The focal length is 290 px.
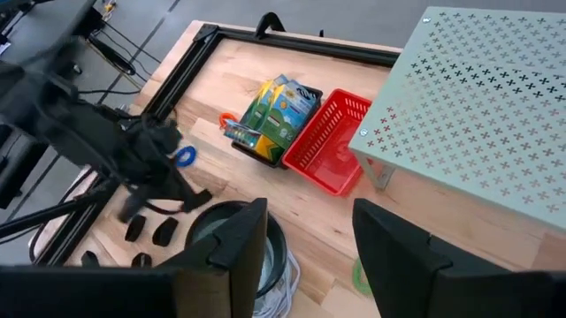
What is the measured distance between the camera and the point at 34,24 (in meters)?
1.04

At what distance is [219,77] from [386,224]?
0.69 meters

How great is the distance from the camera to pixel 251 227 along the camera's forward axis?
0.257 ft

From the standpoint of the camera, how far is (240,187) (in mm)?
539

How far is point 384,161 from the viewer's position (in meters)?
0.31

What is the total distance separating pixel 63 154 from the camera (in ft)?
1.05

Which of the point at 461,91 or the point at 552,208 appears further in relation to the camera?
the point at 461,91

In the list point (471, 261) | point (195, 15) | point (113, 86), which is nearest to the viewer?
point (471, 261)

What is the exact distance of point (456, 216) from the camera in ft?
1.23

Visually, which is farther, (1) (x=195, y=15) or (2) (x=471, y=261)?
(1) (x=195, y=15)

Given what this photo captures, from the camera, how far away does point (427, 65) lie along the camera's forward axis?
0.33m

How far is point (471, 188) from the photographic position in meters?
0.26

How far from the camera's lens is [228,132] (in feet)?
1.55

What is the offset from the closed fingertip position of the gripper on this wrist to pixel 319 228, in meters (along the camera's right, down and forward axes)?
(0.046, 0.087, 0.336)

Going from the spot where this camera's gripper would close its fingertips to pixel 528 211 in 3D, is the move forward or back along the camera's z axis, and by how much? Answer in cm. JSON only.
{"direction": "forward", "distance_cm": 12.6}

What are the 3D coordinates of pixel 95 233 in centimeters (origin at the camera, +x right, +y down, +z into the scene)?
(-43.0, 16.8, 65.1)

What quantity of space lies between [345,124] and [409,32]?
1360mm

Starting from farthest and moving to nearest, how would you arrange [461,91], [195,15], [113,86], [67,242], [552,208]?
[195,15] → [113,86] → [67,242] → [461,91] → [552,208]

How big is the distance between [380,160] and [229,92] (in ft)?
1.48

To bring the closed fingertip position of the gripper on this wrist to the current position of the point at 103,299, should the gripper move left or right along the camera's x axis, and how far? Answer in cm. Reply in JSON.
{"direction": "left", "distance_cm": 3.3}

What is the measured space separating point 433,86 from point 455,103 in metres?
0.03

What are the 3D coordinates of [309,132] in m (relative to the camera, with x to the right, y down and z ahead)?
(0.044, -0.045, 0.471)

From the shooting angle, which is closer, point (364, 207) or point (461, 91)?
point (364, 207)

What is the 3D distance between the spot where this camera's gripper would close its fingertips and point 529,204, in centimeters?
23.4

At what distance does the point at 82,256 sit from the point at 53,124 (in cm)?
43.2

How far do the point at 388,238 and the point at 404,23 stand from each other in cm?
183.7

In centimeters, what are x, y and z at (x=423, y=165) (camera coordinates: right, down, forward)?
(14.0, 0.5, 28.5)
